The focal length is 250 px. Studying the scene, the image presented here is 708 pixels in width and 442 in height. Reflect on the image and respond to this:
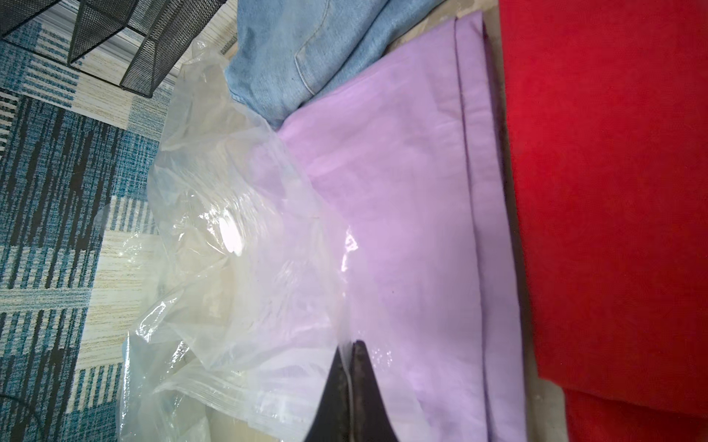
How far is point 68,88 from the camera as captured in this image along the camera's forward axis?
1.622 feet

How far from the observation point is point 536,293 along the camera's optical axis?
0.109 meters

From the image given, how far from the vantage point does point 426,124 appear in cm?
15.4

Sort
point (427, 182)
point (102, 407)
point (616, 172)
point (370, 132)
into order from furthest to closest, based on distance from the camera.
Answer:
point (102, 407) > point (370, 132) > point (427, 182) > point (616, 172)

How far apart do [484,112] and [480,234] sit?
0.063 m

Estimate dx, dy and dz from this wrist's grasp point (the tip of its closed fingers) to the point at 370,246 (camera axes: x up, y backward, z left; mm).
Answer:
(33, -77, -14)

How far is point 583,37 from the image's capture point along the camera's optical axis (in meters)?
0.109

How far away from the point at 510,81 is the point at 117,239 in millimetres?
720

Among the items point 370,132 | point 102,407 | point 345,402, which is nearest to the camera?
point 345,402

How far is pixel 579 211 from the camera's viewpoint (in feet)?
0.338

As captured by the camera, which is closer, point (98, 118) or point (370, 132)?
point (370, 132)

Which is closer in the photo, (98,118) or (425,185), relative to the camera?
(425,185)

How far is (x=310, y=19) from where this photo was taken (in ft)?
0.748

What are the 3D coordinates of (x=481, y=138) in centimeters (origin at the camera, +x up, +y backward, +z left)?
(4.1, -13.5, -7.1)

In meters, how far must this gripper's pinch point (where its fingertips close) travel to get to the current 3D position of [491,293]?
0.074

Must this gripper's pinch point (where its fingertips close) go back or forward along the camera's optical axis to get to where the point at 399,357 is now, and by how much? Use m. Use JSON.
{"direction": "forward", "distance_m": 0.054}

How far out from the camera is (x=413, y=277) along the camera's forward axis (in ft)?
0.482

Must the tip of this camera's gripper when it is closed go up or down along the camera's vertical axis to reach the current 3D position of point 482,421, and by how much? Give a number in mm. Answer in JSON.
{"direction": "down", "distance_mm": 37}

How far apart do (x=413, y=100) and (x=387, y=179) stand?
2.00 inches

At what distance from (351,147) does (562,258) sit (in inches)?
5.65

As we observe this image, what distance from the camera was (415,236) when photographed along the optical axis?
0.149 m

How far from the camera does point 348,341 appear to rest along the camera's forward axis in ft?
0.568

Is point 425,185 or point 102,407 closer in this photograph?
point 425,185

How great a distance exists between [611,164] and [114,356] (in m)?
0.789

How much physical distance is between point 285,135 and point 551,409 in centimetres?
27.8

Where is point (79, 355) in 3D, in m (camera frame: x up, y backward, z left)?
(-0.248, -0.483, 0.528)

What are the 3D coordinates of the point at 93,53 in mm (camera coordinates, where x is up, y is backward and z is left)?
(328, -526, 546)
